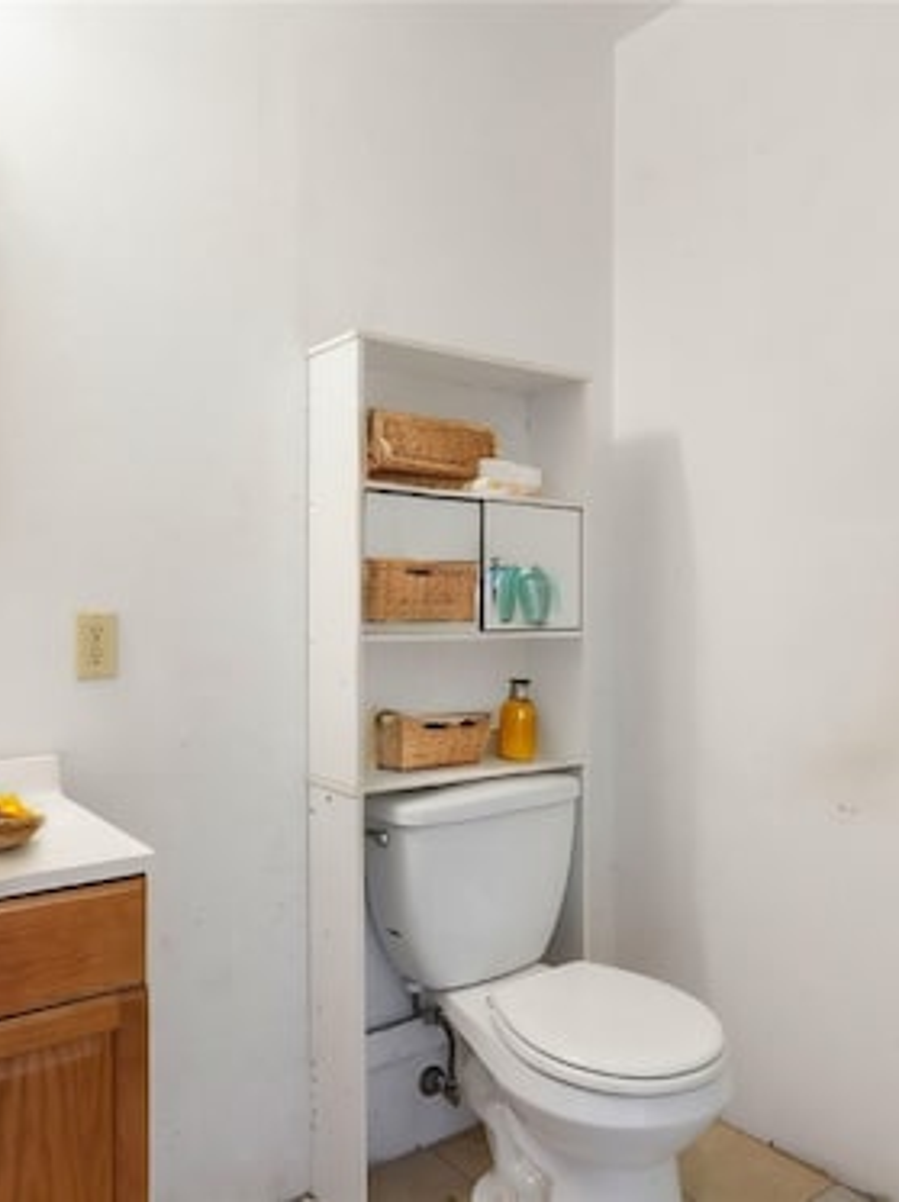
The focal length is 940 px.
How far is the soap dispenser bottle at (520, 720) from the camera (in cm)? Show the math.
Edge pixels: (518, 677), (517, 763)
Actual size ≈ 18.7 cm
Size in pixels = √((518 − 517)² + (763 − 677)²) = 86 px
Depth = focal length × actual size ÷ size in pixels = 940 × 18.7 ÷ 86 = 204.4 cm
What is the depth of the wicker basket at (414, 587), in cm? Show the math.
Edge pixels: (362, 590), (479, 590)
Actual size ≈ 22.5 cm
Size in pixels = 479 − 362 = 117 px
Depth = focal length × actual size ÷ size in pixels = 940 × 22.5 ÷ 117 = 180.8 cm
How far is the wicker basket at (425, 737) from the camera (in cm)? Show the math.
Edge pixels: (373, 741), (491, 742)
Actual size ≈ 23.5 cm
Size in pixels = √((491 − 373)² + (742 − 741)²) = 118 px
Depth = focal length × actual size ÷ size in pixels = 940 × 23.5 ÷ 118 = 187.2 cm
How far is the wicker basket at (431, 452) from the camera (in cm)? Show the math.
Edge pixels: (365, 437), (496, 453)
Actual size ≈ 26.2 cm
Size in pixels = √((496 − 365)² + (453 − 437)²) = 132 px
Depth = focal length × actual size ÷ size in pixels = 940 × 26.2 ÷ 132 = 186.6 cm
